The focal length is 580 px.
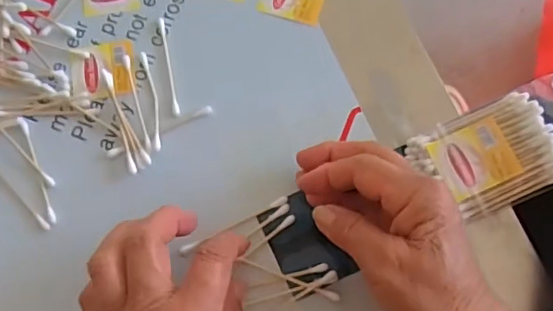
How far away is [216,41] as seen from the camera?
39.5 centimetres

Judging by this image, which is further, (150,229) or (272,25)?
(272,25)

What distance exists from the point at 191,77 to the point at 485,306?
229 millimetres

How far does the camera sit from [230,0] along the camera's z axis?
0.402 m

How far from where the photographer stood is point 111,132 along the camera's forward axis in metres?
0.382

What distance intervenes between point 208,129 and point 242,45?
63mm

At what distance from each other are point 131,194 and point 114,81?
0.078 meters

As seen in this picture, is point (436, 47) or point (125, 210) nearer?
point (125, 210)

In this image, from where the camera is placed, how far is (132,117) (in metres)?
0.381

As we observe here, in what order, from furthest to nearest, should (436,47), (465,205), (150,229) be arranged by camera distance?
(436,47)
(465,205)
(150,229)

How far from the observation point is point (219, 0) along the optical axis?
0.403m

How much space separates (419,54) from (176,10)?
171 mm

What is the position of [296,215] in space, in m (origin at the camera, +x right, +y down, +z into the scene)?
(0.012, 0.038, 0.361)

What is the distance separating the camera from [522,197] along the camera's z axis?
0.341m

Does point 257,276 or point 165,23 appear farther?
point 165,23

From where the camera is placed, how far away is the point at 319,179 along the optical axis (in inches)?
12.91

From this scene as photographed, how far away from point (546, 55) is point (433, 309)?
0.589 m

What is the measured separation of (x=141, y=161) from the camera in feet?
1.217

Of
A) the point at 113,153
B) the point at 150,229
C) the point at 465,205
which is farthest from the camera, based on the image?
the point at 113,153

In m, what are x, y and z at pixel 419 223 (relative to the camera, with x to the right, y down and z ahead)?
(0.070, 0.033, 0.283)

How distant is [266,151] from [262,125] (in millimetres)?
17

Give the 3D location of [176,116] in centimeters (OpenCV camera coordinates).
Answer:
(-6.6, -2.6, 38.2)

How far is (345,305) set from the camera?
348 mm
